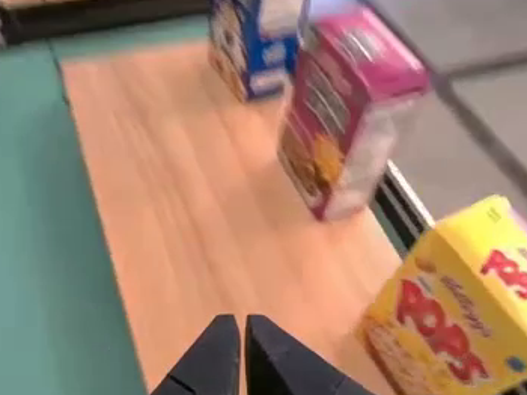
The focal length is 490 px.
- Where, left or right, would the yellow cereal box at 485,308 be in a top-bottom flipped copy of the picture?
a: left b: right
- b
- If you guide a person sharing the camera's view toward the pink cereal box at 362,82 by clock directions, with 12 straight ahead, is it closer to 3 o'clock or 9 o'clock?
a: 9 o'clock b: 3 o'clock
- b
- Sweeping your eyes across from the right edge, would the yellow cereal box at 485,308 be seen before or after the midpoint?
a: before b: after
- a
